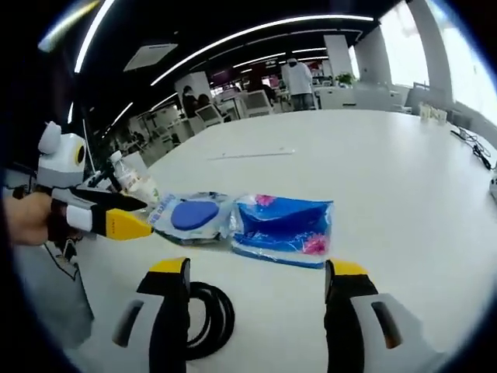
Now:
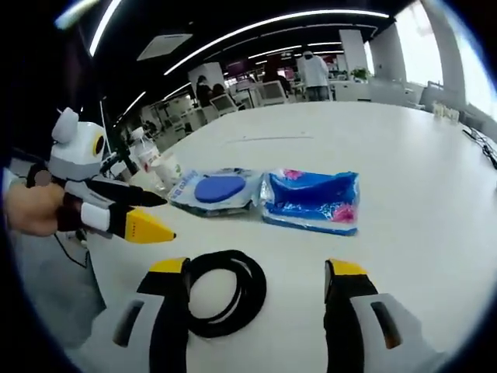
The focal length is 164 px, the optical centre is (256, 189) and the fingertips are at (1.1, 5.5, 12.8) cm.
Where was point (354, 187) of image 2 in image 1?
[326, 218]
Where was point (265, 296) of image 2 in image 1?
[233, 327]
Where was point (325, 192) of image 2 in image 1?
[296, 222]
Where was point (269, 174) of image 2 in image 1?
[237, 204]
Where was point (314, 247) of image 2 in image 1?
[284, 279]
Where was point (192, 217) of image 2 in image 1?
[168, 243]
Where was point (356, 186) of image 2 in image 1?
[328, 216]
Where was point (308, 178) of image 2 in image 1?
[281, 204]
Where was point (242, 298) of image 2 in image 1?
[212, 327]
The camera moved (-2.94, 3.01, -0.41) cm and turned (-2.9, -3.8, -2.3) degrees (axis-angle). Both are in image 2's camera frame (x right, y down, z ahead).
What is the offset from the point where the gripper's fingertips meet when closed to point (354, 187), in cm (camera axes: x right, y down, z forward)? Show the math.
Same point in image 1: (326, 218)
Lens distortion: too large to triangulate
Depth ≈ 17.6 cm
Right of the camera ≈ 12.1 cm
Down from the camera ≈ -0.2 cm
From the fingertips = (right, down, depth) − fingertips = (12.1, -0.2, 17.6) − (1.1, 5.5, 12.8) = (11.0, -5.7, 4.8) cm
Between the fingers? no
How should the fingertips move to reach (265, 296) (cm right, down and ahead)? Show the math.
Same point in image 1: (233, 327)
Lens distortion: too large to triangulate
Depth ≈ 13.6 cm
Right of the camera ≈ 1.0 cm
Down from the camera ≈ 10.6 cm
From the fingertips = (right, down, depth) − fingertips = (1.0, 10.6, 13.6) − (1.1, 5.5, 12.8) = (-0.1, 5.1, 0.8) cm
Between the fingers? no
